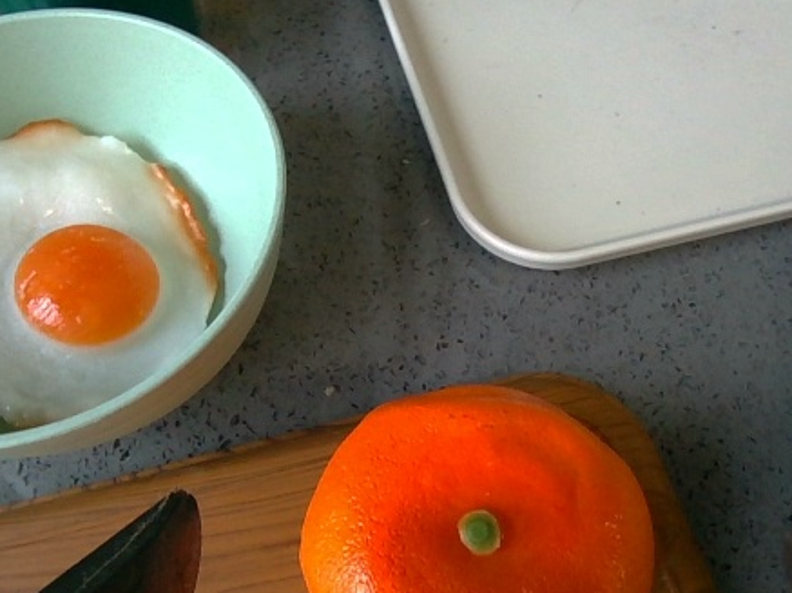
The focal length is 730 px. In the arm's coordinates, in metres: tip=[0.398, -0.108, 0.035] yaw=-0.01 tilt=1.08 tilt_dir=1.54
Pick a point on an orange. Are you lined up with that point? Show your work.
Orange: pixel (475, 555)
Going straight down, the gripper lands at: (460, 580)
Error right in the picture ~ 0.003 m
Error up in the picture ~ 0.004 m
Picture right, in the arm's axes = (cos(yaw), sin(yaw)) = (cos(-0.01), sin(-0.01)) = (1.000, -0.010)
Picture up, in the arm's axes = (-sin(yaw), cos(yaw)) = (0.010, 1.000)
Move = error right * picture right + error up * picture up = 0.003 * (1.000, -0.010) + 0.004 * (0.010, 1.000) = (0.003, 0.004) m
Goal = tip + move = (0.398, -0.108) + (0.003, 0.004) = (0.401, -0.104) m
Length of the move = sqrt(0.003**2 + 0.004**2) = 0.005 m
Lined up (within 0.02 m)? 0.005 < 0.02, so yes
